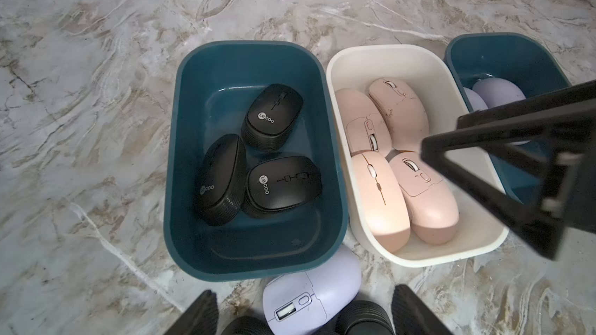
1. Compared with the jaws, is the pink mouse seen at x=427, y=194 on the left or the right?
Right!
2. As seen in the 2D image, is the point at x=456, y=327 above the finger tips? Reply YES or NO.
NO.
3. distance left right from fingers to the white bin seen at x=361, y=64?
It comes to 3.2 in right.
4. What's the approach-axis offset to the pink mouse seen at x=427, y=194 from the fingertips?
The pink mouse seen at x=427, y=194: 6.4 in.
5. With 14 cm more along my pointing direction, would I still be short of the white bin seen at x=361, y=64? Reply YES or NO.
YES
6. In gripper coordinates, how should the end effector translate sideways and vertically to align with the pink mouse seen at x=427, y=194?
Shift 5.7 in right and 2.3 in down.
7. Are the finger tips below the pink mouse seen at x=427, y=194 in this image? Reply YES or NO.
YES.
